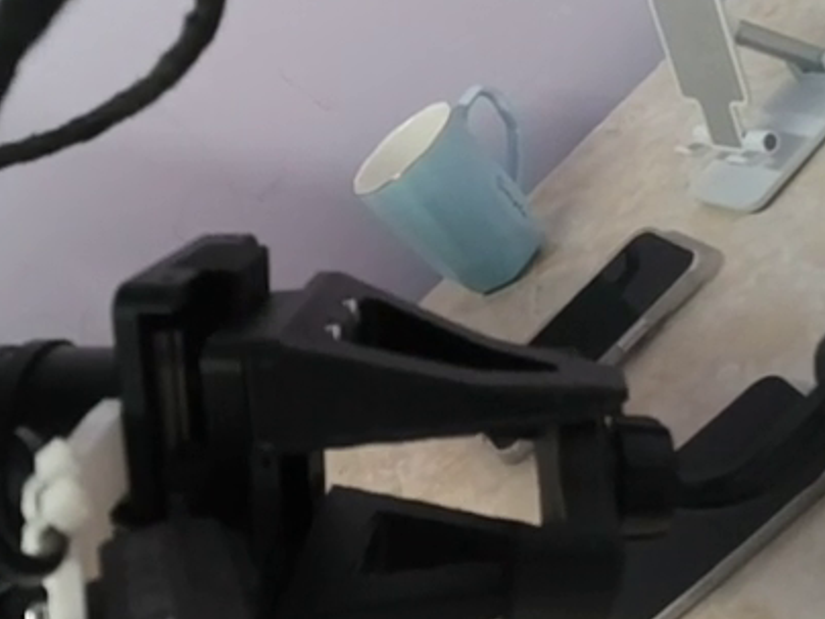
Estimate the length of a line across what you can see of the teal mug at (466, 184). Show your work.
Actual size ≈ 12.3 cm
Endpoints: (405, 123), (536, 254)
Size in the image = sqrt((536 - 405)^2 + (254 - 123)^2) = 185 px
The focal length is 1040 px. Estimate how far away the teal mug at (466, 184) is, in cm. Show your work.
Depth = focal length * actual size / size in the image = 1040 * 12.3 / 185 = 69.1 cm
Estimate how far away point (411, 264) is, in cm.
80.7
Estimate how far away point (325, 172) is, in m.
0.77
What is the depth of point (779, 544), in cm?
37.8
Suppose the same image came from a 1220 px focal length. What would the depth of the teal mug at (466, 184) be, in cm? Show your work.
Depth = focal length * actual size / size in the image = 1220 * 12.3 / 185 = 81.1 cm
